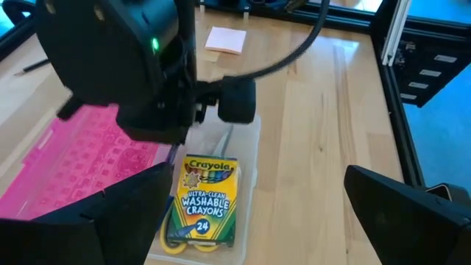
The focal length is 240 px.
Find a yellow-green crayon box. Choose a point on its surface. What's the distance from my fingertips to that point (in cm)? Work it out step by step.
Where the fingertips would meet: at (259, 176), depth ≈ 11.0 cm
Yellow-green crayon box: at (202, 221), depth ≈ 26.1 cm
Ahead = object depth - fingertip depth = 26.1 - 11.0 = 15.1 cm
Right of the fingertips ≈ -4.9 cm
Down from the fingertips ≈ 7.6 cm
Distance = sqrt(ahead^2 + right^2 + down^2) = sqrt(15.1^2 + (-4.9)^2 + 7.6^2) = 17.6 cm
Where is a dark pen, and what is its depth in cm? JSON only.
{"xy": [30, 68], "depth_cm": 43.1}
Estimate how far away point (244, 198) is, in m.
0.29
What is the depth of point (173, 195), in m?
0.31
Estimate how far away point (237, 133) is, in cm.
37.3
